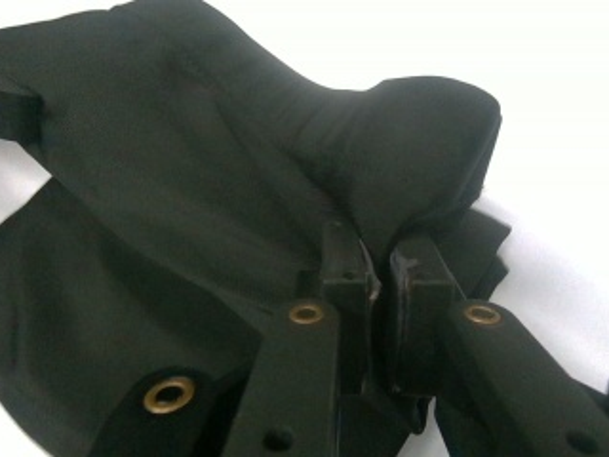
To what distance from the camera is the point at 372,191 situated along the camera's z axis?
0.108m

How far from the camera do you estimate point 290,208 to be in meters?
0.139

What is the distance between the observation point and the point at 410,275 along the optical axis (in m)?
0.077

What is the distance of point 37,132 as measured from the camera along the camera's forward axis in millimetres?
162

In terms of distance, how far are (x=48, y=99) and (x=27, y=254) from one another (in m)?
0.067

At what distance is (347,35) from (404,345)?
0.667ft

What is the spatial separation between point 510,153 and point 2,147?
0.905 feet

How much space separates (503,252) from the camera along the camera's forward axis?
15.4 centimetres

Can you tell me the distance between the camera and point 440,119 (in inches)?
4.22

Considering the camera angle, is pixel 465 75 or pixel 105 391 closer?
pixel 105 391

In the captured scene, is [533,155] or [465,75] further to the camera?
[465,75]

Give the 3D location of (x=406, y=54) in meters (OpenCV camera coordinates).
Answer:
(0.054, -0.092, 0.216)

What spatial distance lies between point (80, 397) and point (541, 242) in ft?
0.574

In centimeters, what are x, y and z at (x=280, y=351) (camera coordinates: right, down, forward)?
(-0.3, 1.9, 6.3)

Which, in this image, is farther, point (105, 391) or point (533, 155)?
point (533, 155)

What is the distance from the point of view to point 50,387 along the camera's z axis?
0.150 metres

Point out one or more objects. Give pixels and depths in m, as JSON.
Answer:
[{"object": "black cloth", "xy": [191, 191], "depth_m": 0.152}]

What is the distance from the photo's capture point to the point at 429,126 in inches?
4.23
